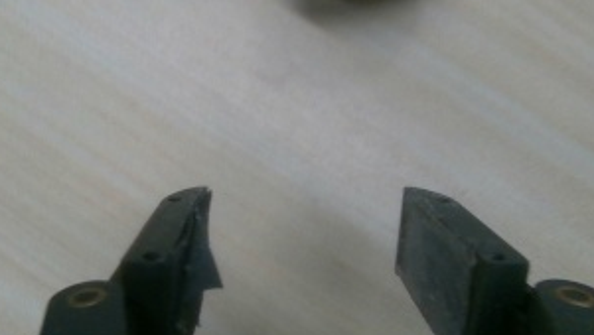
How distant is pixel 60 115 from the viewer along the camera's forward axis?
138mm

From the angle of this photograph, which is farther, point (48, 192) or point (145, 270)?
point (48, 192)

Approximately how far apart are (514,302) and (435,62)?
0.10 metres

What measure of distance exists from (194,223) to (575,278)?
12.6 centimetres

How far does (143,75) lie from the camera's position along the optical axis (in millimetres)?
142

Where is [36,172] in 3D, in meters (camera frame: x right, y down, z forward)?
(-0.085, 0.002, 0.134)

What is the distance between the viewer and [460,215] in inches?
3.47

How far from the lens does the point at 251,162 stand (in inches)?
5.51

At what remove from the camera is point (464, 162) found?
14.5 cm

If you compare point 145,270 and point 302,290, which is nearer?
point 145,270

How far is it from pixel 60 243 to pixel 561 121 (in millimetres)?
169

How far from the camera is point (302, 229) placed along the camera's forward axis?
5.42 inches

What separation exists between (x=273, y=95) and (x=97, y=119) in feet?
0.19

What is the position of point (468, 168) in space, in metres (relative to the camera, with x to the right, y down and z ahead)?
(0.056, 0.000, 0.145)

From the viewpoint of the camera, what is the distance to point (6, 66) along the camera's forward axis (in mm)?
139

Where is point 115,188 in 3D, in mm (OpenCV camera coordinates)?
(-59, 7, 135)

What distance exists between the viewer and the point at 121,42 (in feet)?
0.47

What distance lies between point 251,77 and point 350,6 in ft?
0.14

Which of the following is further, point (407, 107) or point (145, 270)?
point (407, 107)

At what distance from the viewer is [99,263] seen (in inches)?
5.16
